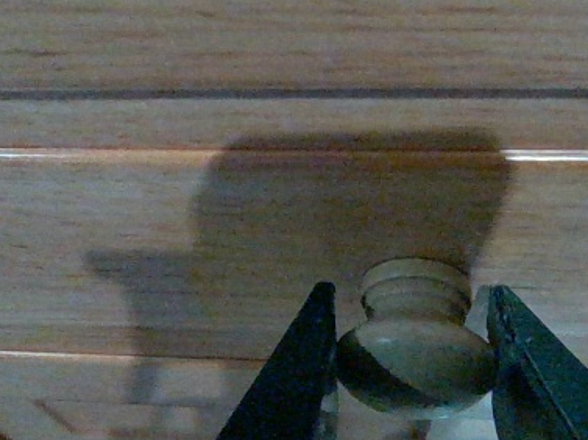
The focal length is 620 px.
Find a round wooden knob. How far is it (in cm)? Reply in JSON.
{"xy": [414, 364], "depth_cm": 8.6}
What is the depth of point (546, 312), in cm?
11.1
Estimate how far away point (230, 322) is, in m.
0.12
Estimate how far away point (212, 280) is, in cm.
11.0
